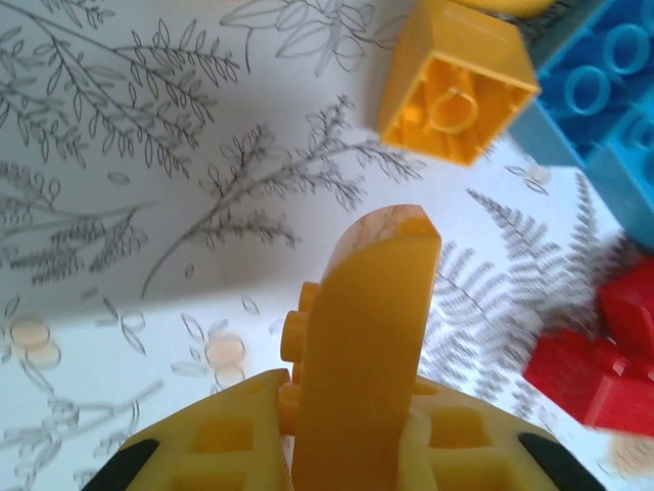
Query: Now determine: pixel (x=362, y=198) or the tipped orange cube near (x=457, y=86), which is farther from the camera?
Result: pixel (x=362, y=198)
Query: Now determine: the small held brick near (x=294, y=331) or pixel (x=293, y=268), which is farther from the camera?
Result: pixel (x=293, y=268)
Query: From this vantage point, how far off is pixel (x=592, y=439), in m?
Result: 0.173 m
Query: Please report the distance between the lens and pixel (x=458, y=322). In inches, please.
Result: 5.8 in
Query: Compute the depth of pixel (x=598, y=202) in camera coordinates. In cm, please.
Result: 14.8 cm
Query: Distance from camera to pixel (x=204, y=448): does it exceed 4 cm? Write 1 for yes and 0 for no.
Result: 1
